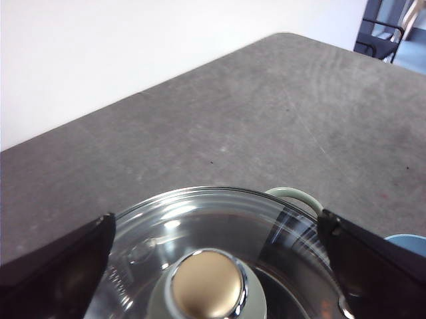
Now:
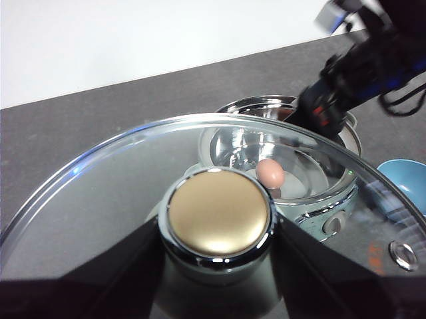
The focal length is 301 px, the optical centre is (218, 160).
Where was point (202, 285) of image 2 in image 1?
moved
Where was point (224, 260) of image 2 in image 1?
moved
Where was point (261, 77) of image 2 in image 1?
[145, 131]
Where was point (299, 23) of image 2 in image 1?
[175, 49]
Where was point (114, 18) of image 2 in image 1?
out of view
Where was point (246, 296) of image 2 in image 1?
moved
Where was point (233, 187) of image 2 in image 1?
moved
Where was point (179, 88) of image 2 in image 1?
[17, 177]
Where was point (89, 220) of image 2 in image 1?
out of view
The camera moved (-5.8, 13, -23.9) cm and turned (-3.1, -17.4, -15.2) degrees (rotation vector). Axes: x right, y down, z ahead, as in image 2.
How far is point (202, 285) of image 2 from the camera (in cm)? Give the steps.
Same point in image 1: it moved, so can't triangulate
Estimated depth: about 10.2 cm
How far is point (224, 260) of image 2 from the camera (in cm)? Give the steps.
Same point in image 1: it moved, so can't triangulate
Estimated depth: about 8.8 cm
